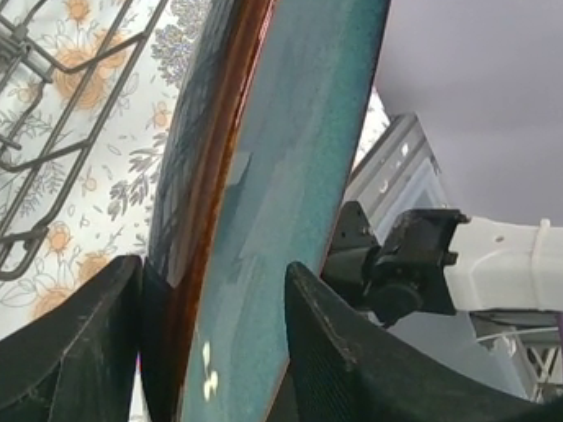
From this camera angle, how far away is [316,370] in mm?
99

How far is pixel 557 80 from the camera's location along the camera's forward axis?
0.72 m

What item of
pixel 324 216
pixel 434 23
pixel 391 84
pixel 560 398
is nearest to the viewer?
pixel 560 398

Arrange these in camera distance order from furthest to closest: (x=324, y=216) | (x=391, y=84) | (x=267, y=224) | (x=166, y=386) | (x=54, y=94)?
(x=391, y=84) > (x=54, y=94) > (x=324, y=216) > (x=267, y=224) > (x=166, y=386)

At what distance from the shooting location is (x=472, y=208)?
2.877 ft

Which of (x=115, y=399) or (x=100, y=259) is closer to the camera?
(x=115, y=399)

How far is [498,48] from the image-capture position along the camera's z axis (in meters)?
0.73

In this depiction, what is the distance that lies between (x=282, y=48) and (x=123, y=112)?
0.30 meters

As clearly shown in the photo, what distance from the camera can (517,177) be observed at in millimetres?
817

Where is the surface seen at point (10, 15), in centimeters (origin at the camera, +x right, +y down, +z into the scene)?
(-18.3, -13.3, 41.4)

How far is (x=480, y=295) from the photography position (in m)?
0.52

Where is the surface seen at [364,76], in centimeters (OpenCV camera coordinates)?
(3.3, -5.5, 26.3)

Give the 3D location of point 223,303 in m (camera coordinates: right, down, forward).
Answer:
(-0.017, 0.027, 0.189)

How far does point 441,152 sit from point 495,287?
0.36 meters

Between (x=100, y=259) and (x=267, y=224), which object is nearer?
(x=267, y=224)

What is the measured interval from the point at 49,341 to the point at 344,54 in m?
0.19

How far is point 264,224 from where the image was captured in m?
0.22

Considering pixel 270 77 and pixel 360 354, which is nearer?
pixel 360 354

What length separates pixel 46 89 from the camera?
1.411 feet

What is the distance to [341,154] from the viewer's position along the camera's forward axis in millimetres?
264

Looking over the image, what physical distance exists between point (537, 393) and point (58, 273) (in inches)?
34.01

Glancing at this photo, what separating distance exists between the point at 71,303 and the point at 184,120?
3.7cm

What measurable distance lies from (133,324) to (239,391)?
81 mm
